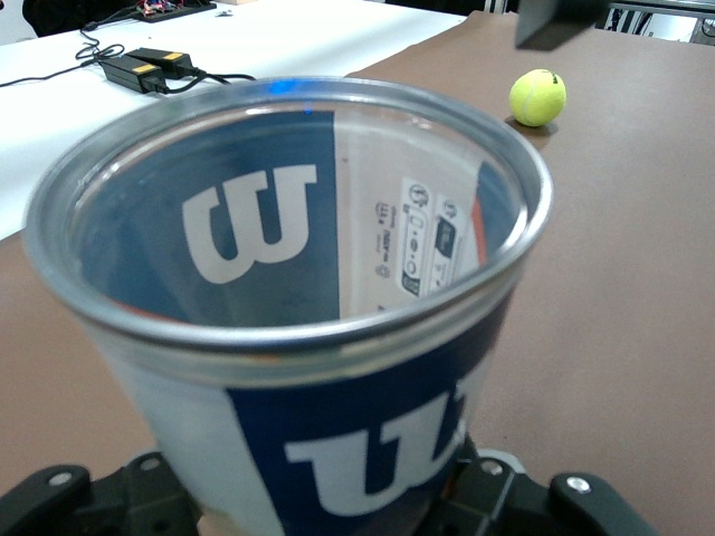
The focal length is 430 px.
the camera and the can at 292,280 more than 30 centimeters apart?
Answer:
No
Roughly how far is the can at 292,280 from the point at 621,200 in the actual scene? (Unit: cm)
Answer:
~40.6 centimeters
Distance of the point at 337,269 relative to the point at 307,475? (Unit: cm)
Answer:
~8.8 centimeters
